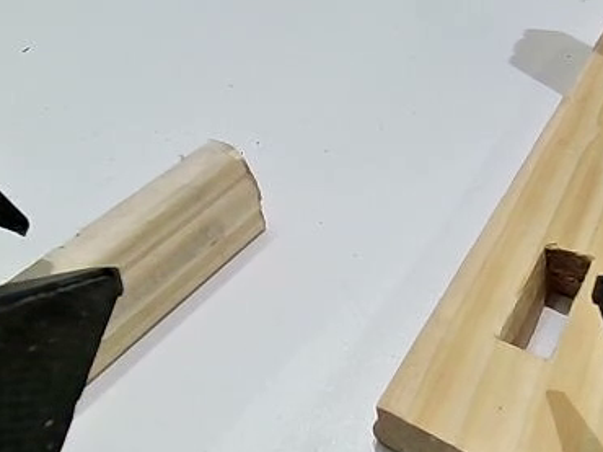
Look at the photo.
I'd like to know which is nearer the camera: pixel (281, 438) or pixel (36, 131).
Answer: Pixel (281, 438).
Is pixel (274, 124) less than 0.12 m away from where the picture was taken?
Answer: No.
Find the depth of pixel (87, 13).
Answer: 0.393 m.
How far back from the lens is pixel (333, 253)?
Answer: 0.185 m.
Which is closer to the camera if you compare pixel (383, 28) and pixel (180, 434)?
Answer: Pixel (180, 434).
